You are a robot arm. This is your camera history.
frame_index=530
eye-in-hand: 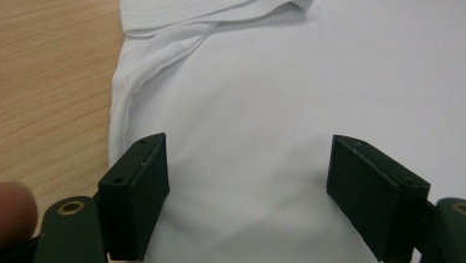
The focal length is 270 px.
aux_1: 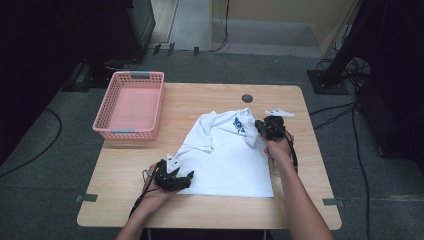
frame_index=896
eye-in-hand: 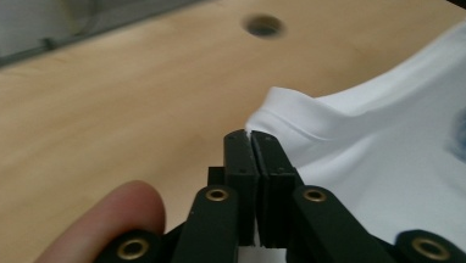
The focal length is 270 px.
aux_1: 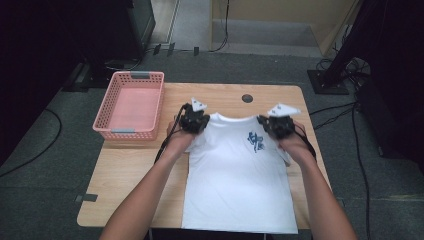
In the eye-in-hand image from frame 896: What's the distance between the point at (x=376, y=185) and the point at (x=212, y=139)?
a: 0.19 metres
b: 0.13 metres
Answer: b
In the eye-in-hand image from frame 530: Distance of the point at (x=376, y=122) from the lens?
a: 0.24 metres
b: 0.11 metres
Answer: b
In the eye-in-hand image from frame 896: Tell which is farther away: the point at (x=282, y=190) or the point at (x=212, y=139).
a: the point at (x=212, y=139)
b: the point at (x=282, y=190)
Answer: a
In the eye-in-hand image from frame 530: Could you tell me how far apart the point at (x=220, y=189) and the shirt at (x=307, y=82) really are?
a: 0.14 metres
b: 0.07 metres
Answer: b
